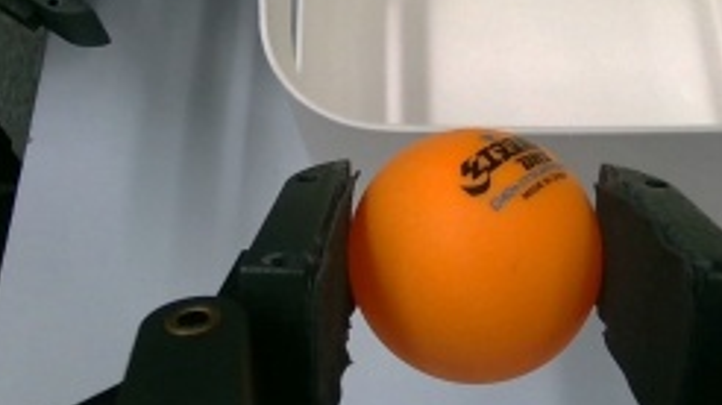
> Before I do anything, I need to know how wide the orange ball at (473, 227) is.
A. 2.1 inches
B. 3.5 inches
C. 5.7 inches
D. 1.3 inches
D. 1.3 inches
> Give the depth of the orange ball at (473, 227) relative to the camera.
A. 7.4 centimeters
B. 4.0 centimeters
A. 7.4 centimeters
